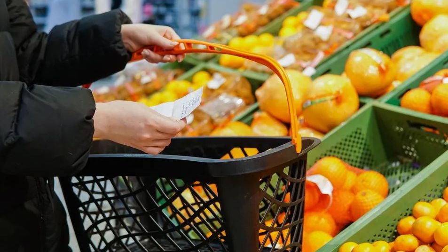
Input: How far is the white paper receipt at [180, 105] from me, looking through this camera?
Output: 1.2 meters.
Input: Check whether the width of the fruit in basket at [330, 102] is under 0.18 meters.
Output: Yes.
Input: How far is the fruit in basket at [330, 102] from where the picture was taken?
Output: 1.9 meters.
